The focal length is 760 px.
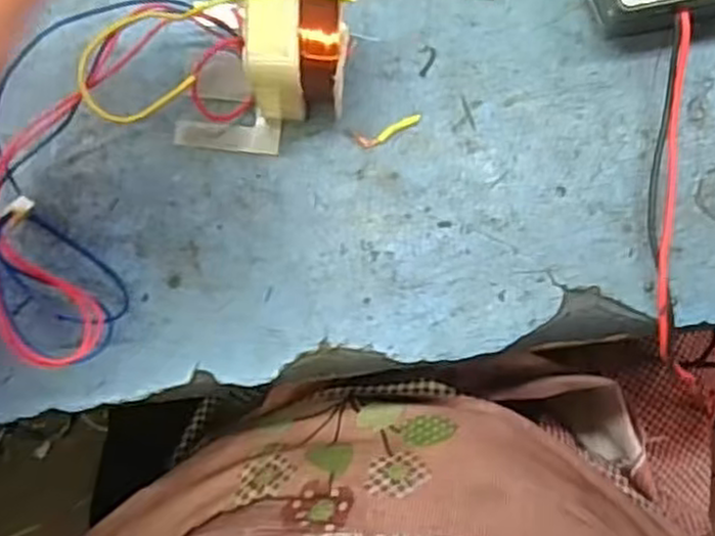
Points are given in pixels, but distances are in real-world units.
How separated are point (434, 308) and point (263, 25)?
0.131 metres

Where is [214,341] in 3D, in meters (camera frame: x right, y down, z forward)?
(-0.057, 0.030, 0.331)

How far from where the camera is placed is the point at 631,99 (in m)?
0.325

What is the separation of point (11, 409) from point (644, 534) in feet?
0.961

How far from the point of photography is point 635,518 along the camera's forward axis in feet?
1.208

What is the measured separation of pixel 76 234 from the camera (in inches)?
13.42

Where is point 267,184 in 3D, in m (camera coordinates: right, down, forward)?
(-0.036, -0.037, 0.336)

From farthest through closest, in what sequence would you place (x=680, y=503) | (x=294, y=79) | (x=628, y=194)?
1. (x=680, y=503)
2. (x=628, y=194)
3. (x=294, y=79)

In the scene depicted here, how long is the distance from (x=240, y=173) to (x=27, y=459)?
0.978 meters

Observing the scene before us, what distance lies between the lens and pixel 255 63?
27.8cm

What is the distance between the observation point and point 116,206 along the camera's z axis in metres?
0.340

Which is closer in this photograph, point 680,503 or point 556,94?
point 556,94

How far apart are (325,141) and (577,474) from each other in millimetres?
201

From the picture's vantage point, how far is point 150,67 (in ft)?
1.144

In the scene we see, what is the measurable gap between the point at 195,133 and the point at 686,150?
0.218 metres

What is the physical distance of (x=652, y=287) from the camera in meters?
0.315

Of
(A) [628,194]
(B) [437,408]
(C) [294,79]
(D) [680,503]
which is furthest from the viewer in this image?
(D) [680,503]

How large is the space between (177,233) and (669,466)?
1.394 ft

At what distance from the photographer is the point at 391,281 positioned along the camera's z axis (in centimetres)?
32.4

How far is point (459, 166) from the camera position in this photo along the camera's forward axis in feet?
1.080

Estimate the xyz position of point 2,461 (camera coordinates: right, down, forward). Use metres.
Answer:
(-0.484, 0.269, 1.166)

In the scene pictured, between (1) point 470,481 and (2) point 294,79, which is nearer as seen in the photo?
(2) point 294,79

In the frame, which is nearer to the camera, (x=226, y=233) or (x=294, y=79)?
(x=294, y=79)
